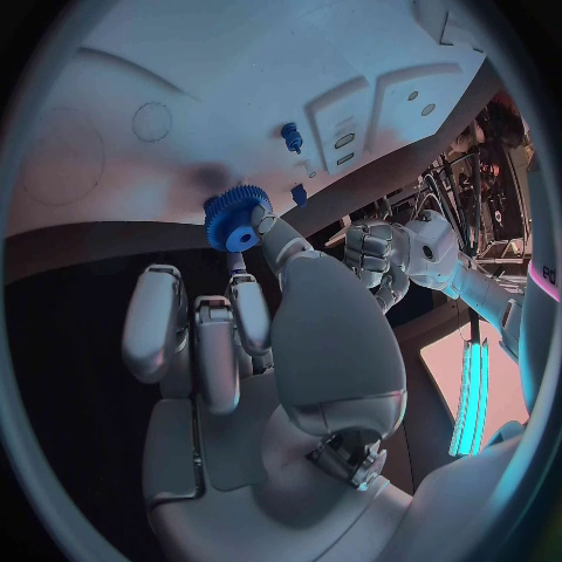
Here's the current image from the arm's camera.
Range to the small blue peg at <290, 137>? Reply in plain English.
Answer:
The depth of the small blue peg at <290, 137> is 10.5 cm.
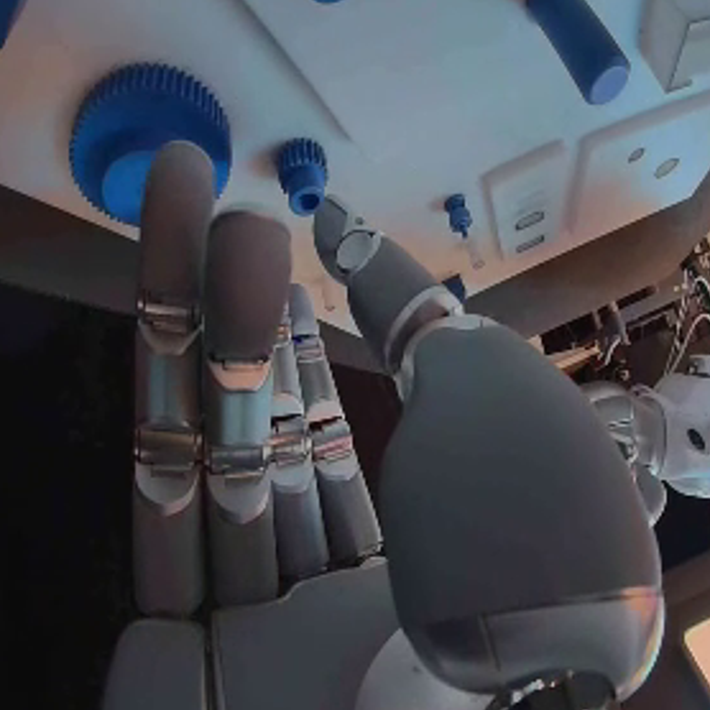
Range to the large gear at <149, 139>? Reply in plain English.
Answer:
The depth of the large gear at <149, 139> is 9.1 cm.
